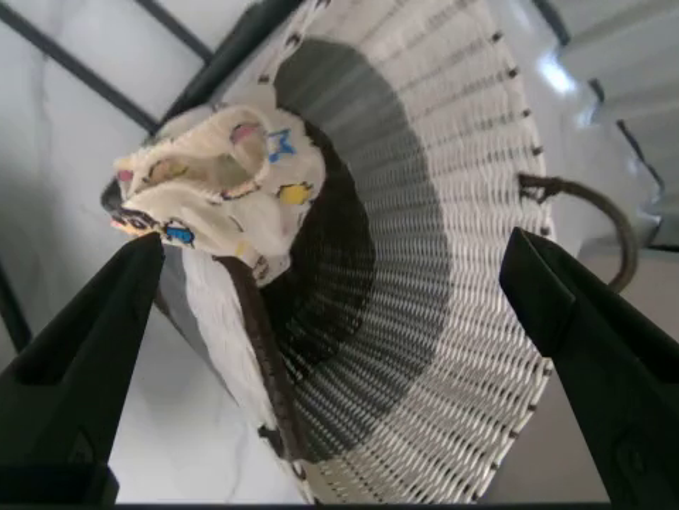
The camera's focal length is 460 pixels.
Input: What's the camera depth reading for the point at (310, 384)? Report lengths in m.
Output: 0.643
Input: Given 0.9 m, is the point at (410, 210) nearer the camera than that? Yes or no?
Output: Yes
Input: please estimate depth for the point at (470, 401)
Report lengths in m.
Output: 0.494
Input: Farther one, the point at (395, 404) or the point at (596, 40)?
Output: point at (596, 40)
